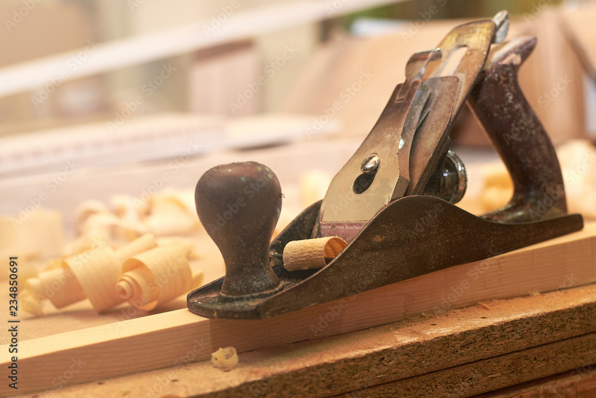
Q1. Which is farther away in this picture, point <489, 77> or the worn wooden knob?
A1. point <489, 77>

Q2. Distance of the wood plane body from the lens (centimeters)? A rough figure will do. Leave out the unit.
A2. 44

Q3. What's the depth to point <429, 204> (centimeters)? A rough figure will do. Leave out the unit.
A3. 46

